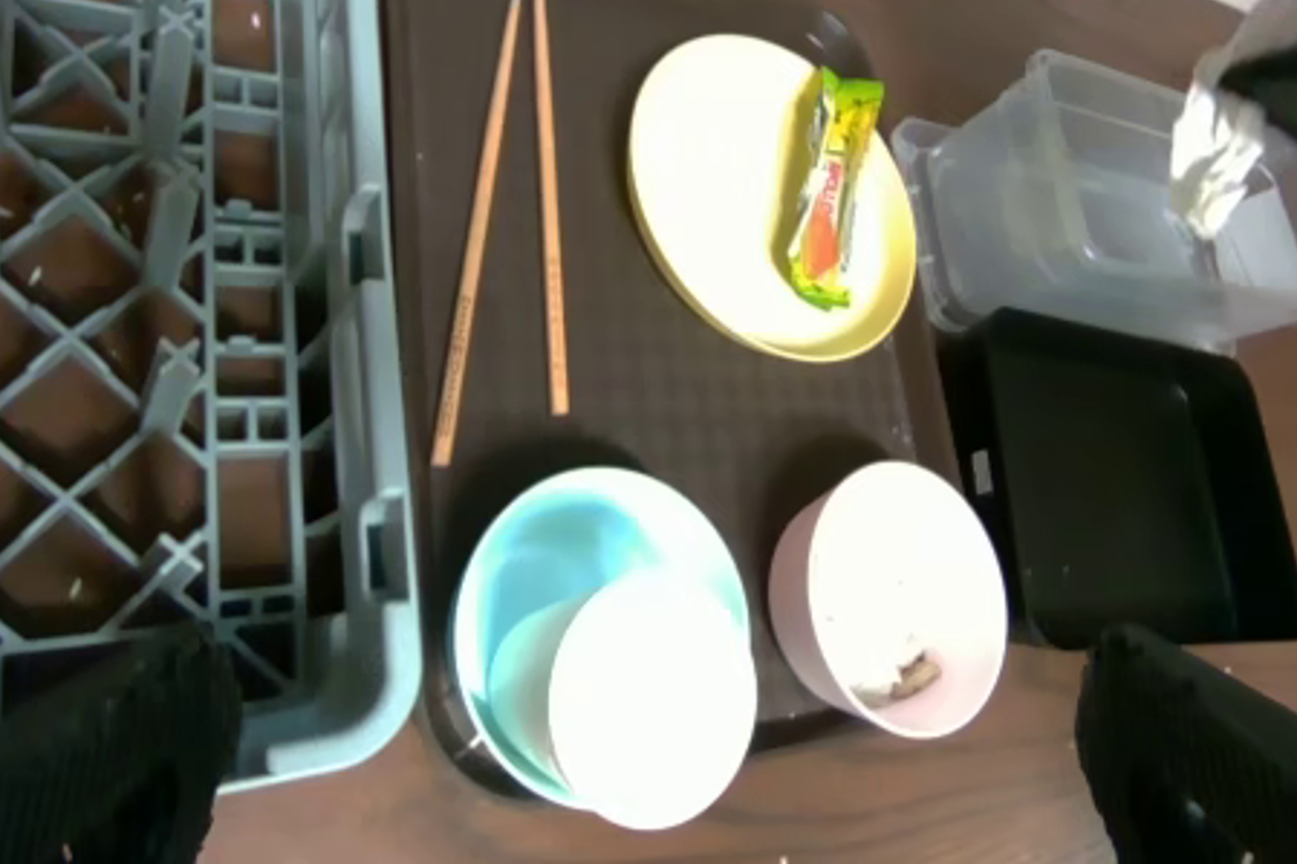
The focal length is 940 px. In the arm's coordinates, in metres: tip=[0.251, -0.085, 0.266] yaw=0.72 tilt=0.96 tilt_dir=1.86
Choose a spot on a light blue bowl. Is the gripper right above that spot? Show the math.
Light blue bowl: pixel (602, 521)
Spot straight below the gripper: (227, 705)
Gap right in the image ≈ 0.126 m
Gap up in the image ≈ 0.072 m
Image right, in the arm's axes = (cos(yaw), sin(yaw)) = (cos(0.72), sin(0.72)) = (0.752, 0.659)
Image up, in the arm's axes = (-sin(yaw), cos(yaw)) = (-0.659, 0.752)
Move = gap right · image right + gap up · image up = 0.126 · (0.752, 0.659) + 0.072 · (-0.659, 0.752) = (0.047, 0.137) m
Goal = tip + move = (0.251, -0.085) + (0.047, 0.137) = (0.298, 0.052) m
Length of the move = √(0.047² + 0.137²) = 0.145 m
Lined up (within 0.02 m)? 0.145 ≥ 0.02, so no
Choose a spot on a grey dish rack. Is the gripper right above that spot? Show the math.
Grey dish rack: pixel (64, 434)
Spot straight below the gripper: (227, 705)
Gap right in the image ≈ -0.064 m
Gap up in the image ≈ 0.083 m
Image right, in the arm's axes = (cos(yaw), sin(yaw)) = (cos(0.72), sin(0.72)) = (0.752, 0.659)
Image up, in the arm's axes = (-sin(yaw), cos(yaw)) = (-0.659, 0.752)
Move = gap right · image right + gap up · image up = -0.064 · (0.752, 0.659) + 0.083 · (-0.659, 0.752) = (-0.103, 0.020) m
Goal = tip + move = (0.251, -0.085) + (-0.103, 0.020) = (0.148, -0.065) m
Length of the move = √((-0.103)² + 0.020²) = 0.105 m
Lined up (within 0.02 m)? 0.105 ≥ 0.02, so no
